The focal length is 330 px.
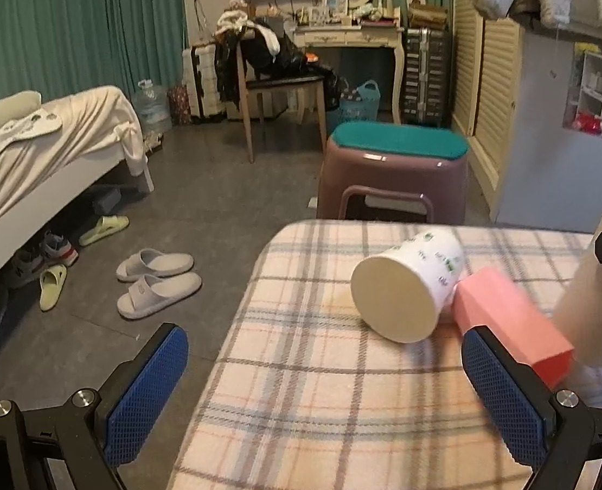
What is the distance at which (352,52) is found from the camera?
2109 mm

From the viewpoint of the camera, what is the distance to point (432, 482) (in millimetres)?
151

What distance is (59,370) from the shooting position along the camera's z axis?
782 mm

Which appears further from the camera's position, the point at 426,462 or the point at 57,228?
the point at 57,228

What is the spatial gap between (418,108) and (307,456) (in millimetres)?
2269

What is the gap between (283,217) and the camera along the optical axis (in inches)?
53.50

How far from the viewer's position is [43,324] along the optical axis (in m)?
0.92

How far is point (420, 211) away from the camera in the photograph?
665 mm

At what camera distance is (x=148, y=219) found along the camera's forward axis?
1427 mm

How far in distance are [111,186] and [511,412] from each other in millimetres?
1912

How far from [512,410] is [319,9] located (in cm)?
264.0

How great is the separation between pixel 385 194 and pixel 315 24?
6.266 ft

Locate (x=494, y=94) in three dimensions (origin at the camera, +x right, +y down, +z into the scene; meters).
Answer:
(0.926, -0.724, 1.290)

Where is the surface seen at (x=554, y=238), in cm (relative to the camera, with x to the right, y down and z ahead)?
(30.0, -0.5, 31.4)

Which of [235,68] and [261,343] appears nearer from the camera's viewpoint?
[261,343]

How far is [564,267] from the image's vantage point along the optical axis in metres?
0.28

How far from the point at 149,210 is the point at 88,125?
51.8cm

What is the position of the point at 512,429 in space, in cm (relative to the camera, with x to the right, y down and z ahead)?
(5.4, 4.9, 6.4)

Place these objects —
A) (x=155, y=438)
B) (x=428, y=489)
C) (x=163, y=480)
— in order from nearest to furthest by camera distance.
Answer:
(x=428, y=489)
(x=163, y=480)
(x=155, y=438)

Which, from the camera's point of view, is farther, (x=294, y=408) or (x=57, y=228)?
(x=57, y=228)

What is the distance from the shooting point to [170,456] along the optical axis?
613 mm

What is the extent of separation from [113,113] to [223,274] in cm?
91.8

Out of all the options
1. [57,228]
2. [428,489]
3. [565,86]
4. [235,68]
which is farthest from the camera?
[235,68]
